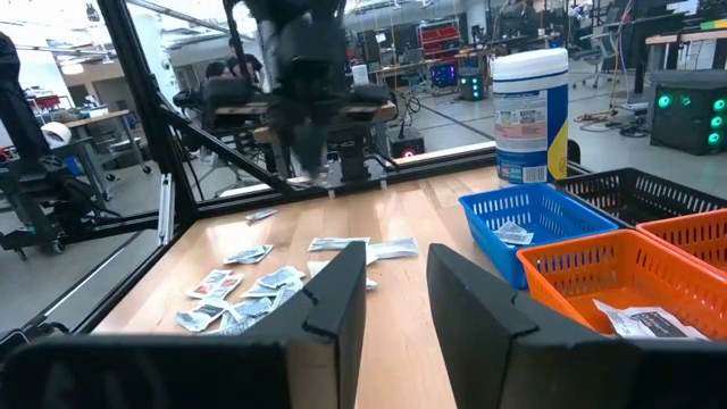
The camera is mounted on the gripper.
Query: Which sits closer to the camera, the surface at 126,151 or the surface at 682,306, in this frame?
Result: The surface at 682,306, I think.
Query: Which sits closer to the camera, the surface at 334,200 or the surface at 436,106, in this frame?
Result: The surface at 334,200, I think.
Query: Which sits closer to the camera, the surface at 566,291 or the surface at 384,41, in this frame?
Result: The surface at 566,291, I think.
